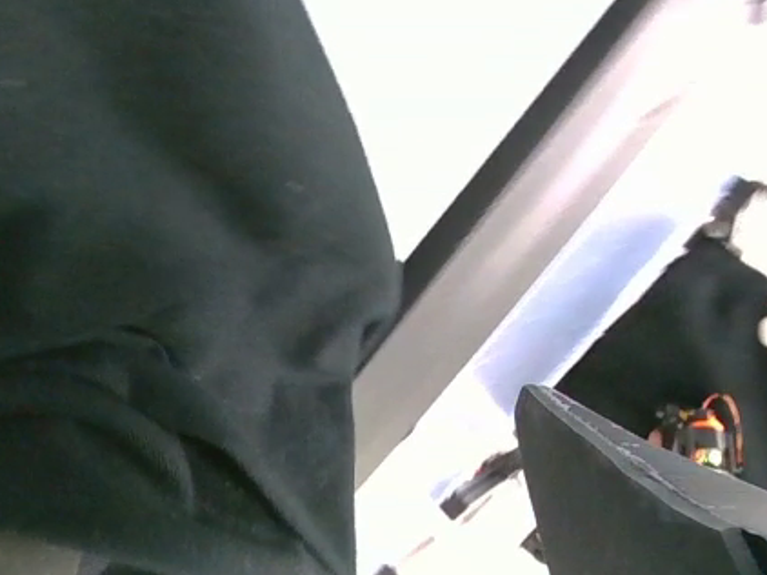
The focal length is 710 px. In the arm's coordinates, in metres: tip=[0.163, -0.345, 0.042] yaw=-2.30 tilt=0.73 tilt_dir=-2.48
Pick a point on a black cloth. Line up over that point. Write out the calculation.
Black cloth: pixel (62, 266)
Going straight down, the gripper lands at: (200, 293)
Error right in the image ≈ -0.030 m
Error up in the image ≈ 0.060 m
Image right, in the arm's axes = (cos(yaw), sin(yaw)) = (cos(-2.30), sin(-2.30)) = (-0.666, -0.746)
Image up, in the arm's axes = (-sin(yaw), cos(yaw)) = (0.746, -0.666)
Move = error right × image right + error up × image up = -0.030 × (-0.666, -0.746) + 0.060 × (0.746, -0.666) = (0.065, -0.018) m
Target = tip + move = (0.163, -0.345) + (0.065, -0.018) = (0.228, -0.363) m
Length of the move = √(0.065² + (-0.018)²) = 0.067 m
Lined up already (within 0.02 m)? 0.067 ≥ 0.02, so no
